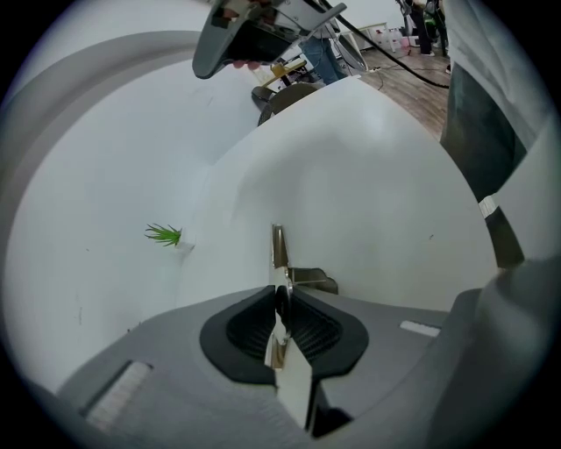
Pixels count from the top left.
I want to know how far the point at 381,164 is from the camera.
12.7 centimeters
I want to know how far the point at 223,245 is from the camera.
24.5 centimeters
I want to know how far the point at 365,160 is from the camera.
14.0 centimeters
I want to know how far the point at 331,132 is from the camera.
18.8 centimeters
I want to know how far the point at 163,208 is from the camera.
34.5 centimeters
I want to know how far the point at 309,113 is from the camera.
24.6 centimeters
